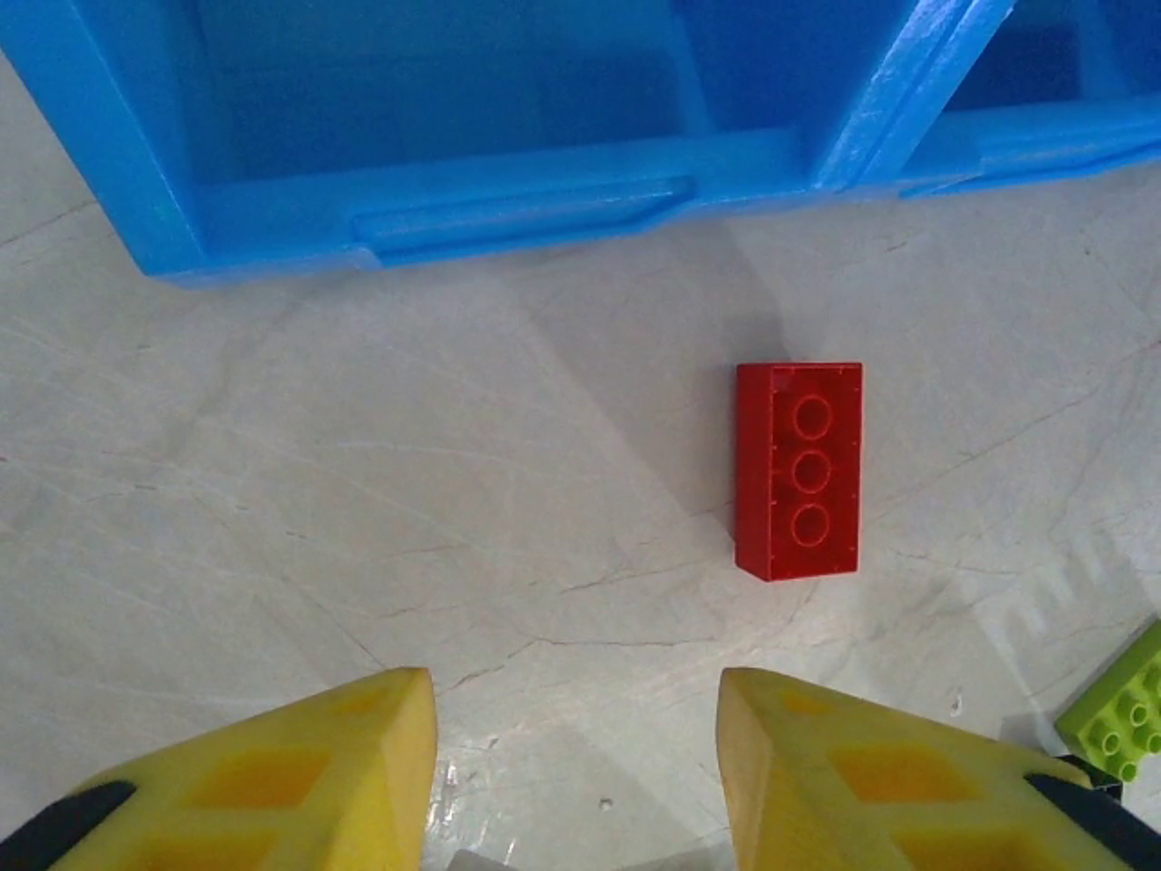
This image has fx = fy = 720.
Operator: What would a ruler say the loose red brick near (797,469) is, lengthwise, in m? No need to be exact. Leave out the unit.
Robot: 0.06
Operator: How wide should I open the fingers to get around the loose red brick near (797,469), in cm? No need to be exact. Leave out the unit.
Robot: 4
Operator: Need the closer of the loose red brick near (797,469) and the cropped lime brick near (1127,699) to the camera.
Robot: loose red brick
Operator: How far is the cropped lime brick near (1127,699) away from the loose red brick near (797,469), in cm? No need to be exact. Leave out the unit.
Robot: 18
